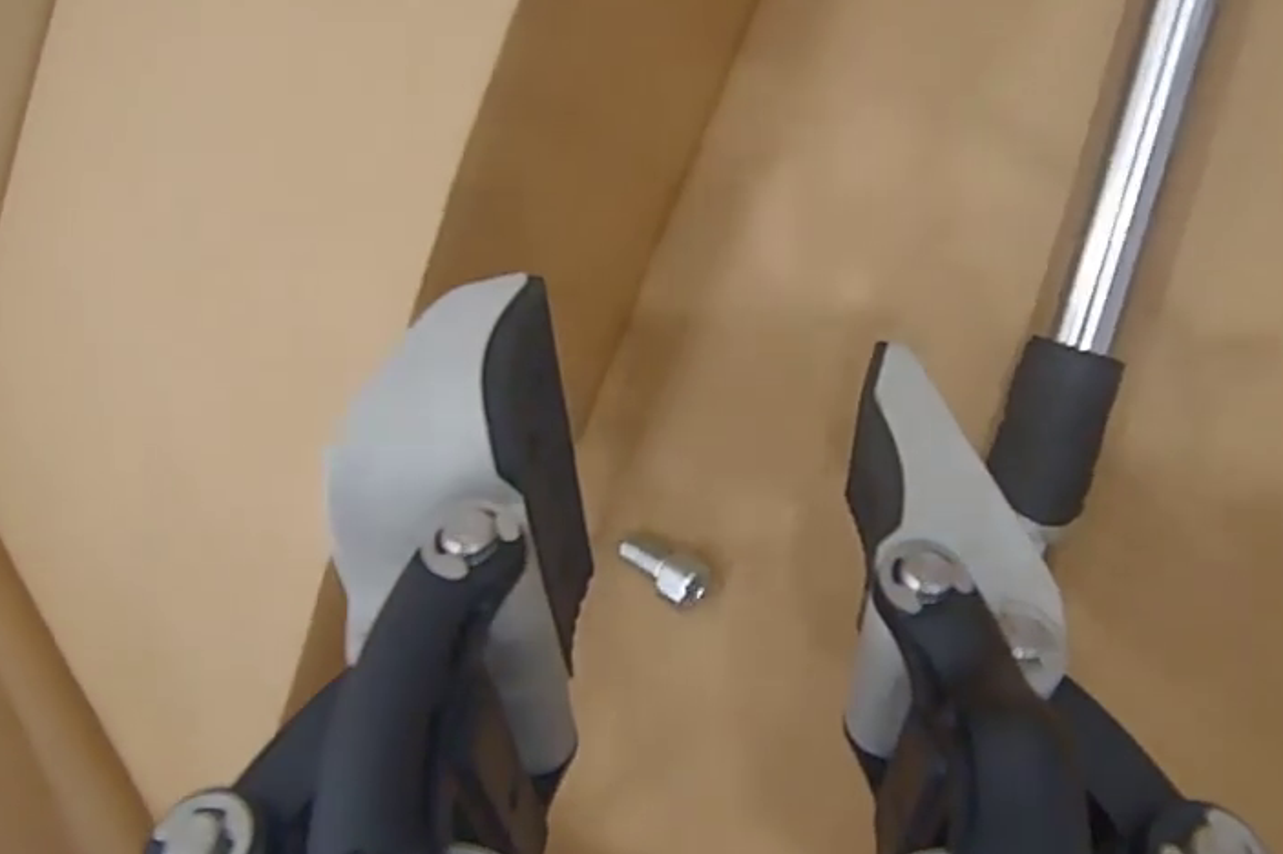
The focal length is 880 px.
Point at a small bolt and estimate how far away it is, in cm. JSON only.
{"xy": [679, 575], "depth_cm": 20.8}
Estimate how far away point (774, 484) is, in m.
0.21
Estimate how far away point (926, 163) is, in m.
0.19
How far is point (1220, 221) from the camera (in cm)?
17.2
